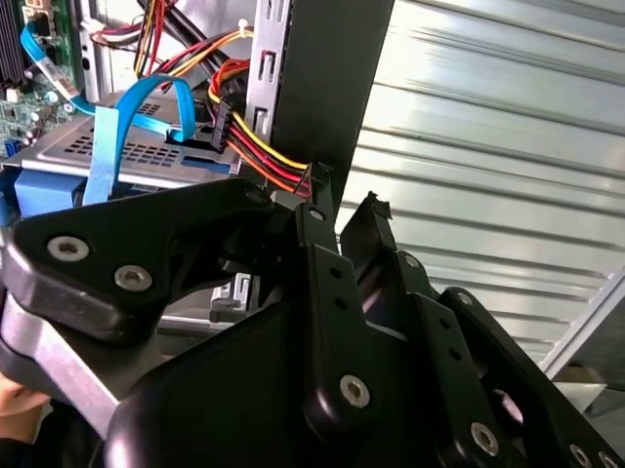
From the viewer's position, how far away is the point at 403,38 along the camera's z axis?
301mm

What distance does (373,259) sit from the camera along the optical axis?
0.126 meters

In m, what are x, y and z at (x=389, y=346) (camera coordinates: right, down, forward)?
(0.018, 0.026, 0.089)

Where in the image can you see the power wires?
[259, 146]

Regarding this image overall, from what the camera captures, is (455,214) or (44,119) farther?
(455,214)

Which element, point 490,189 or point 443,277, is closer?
point 490,189

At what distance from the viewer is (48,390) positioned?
77mm

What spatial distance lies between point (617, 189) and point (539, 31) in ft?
0.639

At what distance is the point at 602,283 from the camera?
1.506 ft

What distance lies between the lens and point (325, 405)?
6.1 centimetres

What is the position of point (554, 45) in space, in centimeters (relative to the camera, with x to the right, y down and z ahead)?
(19.6, -15.1, 30.8)

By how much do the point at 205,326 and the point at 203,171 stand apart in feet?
0.301

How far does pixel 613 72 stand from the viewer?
0.322 meters

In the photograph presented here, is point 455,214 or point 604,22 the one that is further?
point 455,214

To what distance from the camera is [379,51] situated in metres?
0.146

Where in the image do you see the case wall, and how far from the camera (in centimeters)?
[322, 68], 14.9 centimeters

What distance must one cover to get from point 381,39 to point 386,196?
24.6 centimetres

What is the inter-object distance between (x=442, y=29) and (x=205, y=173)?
0.720 ft

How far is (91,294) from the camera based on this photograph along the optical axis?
6.3cm
